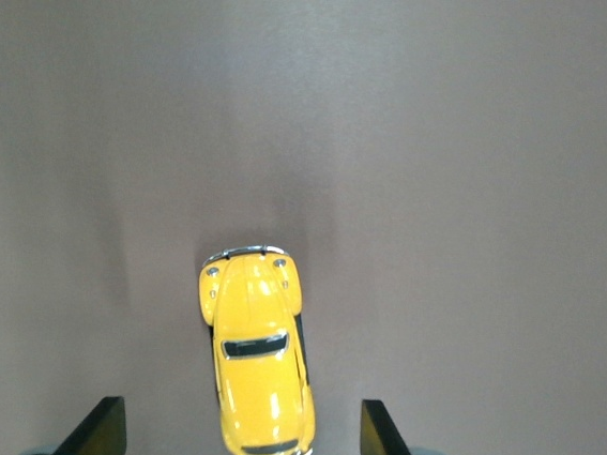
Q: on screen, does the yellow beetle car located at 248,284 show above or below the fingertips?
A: Above.
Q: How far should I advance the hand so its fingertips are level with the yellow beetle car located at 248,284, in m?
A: 0.020
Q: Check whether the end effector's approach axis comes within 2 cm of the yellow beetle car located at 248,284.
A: Nope.
